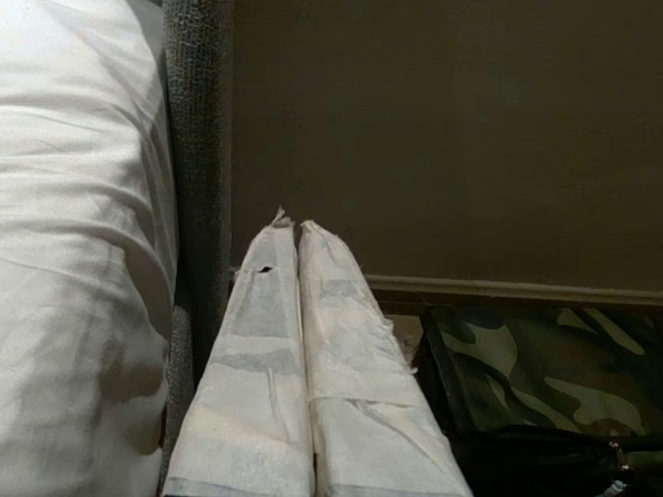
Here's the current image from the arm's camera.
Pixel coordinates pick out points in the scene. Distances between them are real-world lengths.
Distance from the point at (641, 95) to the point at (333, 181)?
Approx. 382 millimeters
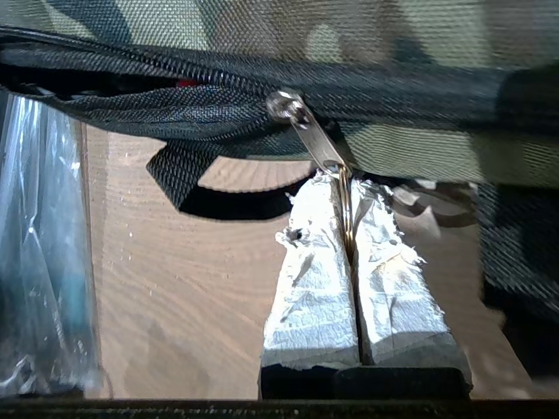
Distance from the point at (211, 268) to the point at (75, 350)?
Approx. 264 millimeters
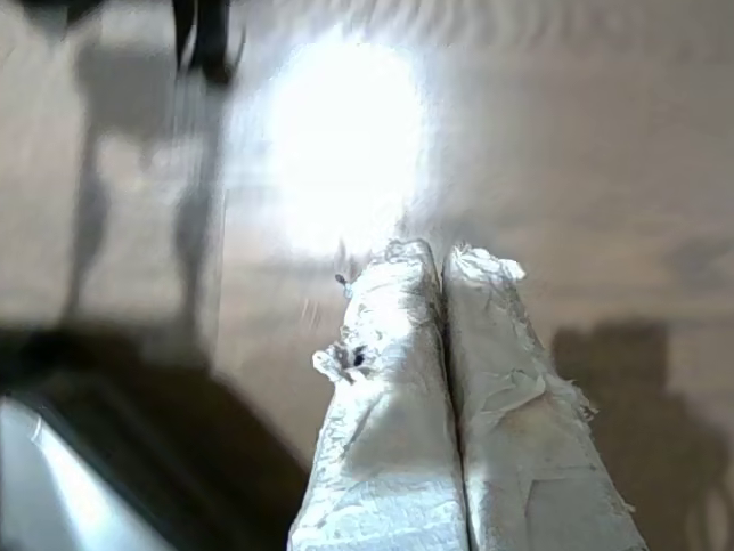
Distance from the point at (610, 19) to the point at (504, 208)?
Approx. 161 millimeters
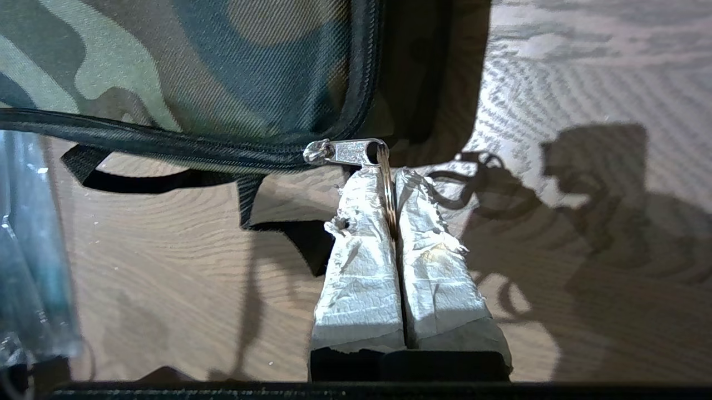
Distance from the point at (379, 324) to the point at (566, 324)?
Approx. 264 millimeters
